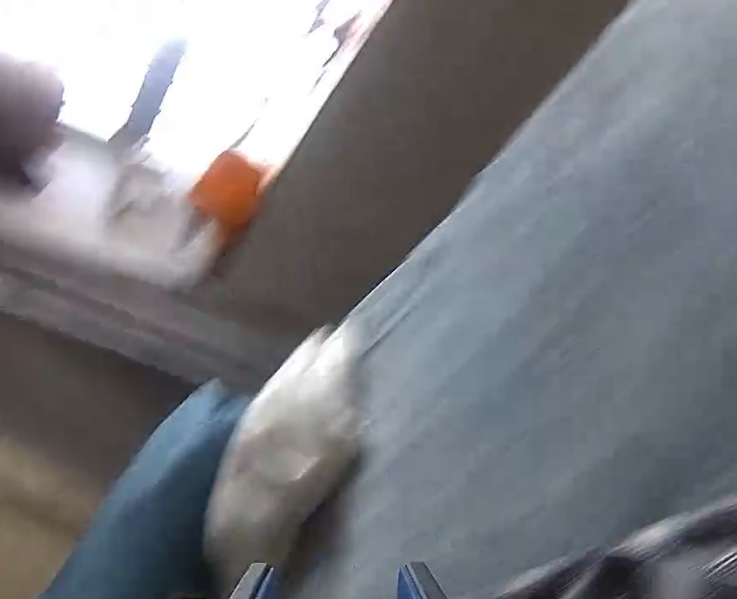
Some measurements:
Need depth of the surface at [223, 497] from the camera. roughly 59.3 centimetres
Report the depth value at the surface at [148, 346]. roughly 144.9 centimetres
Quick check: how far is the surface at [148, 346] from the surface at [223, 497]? roughly 94.3 centimetres
